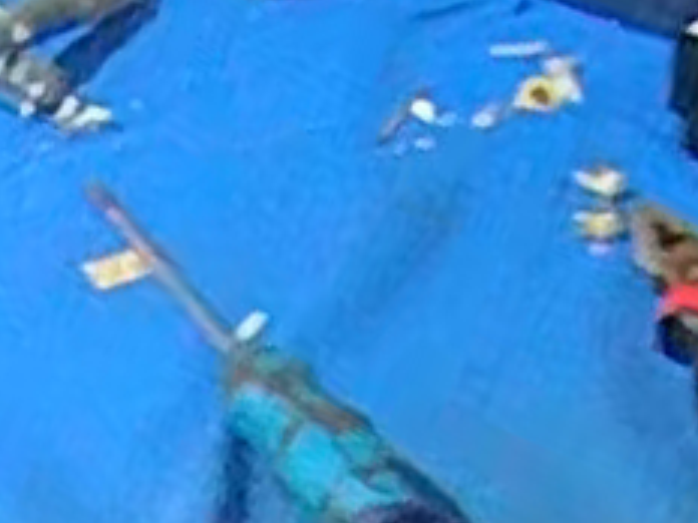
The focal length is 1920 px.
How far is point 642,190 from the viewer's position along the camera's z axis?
657mm

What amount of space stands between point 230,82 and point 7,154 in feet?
0.29

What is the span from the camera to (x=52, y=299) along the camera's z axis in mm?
644

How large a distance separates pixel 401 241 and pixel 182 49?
0.564 ft

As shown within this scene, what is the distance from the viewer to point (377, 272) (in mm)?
623

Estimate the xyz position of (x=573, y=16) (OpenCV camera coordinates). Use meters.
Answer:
(0.089, -0.097, 0.771)

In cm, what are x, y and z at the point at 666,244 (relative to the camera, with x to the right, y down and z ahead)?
(10.1, -0.5, 61.5)

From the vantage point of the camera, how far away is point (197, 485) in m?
0.55

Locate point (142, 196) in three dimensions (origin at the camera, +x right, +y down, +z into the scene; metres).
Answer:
(-0.073, -0.023, 0.678)

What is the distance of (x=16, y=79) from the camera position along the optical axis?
29.30 inches

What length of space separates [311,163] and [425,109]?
2.25 inches

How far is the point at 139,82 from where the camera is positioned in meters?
0.75

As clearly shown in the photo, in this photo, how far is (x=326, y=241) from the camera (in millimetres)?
640

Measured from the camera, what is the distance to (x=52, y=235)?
0.67 m

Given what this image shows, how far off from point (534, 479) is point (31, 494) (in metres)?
0.15

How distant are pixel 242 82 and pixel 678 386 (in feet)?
0.80

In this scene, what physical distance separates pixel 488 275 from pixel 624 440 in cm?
9.9

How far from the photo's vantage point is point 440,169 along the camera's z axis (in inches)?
27.18
